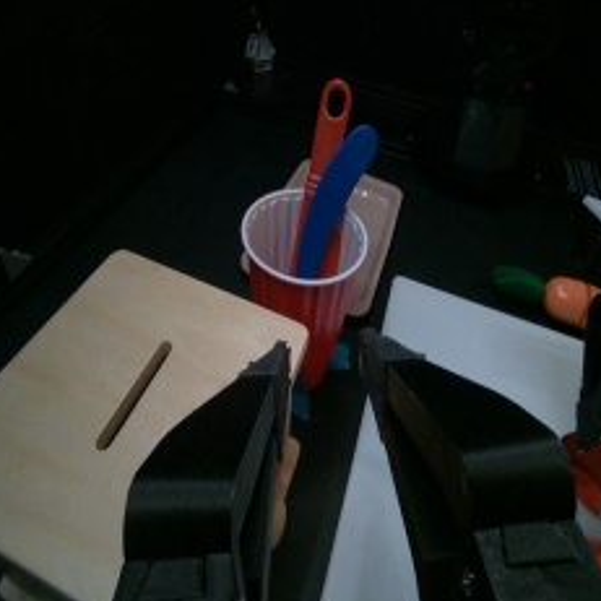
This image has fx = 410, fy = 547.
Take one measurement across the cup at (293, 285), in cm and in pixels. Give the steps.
Actual span ~ 7.5 cm
Edge pixels: (250, 271), (346, 303)
Span in the image = sqrt((346 - 250)**2 + (303 - 271)**2) = 101 px
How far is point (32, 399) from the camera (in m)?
0.214
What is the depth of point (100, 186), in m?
0.494
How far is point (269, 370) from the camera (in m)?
0.117
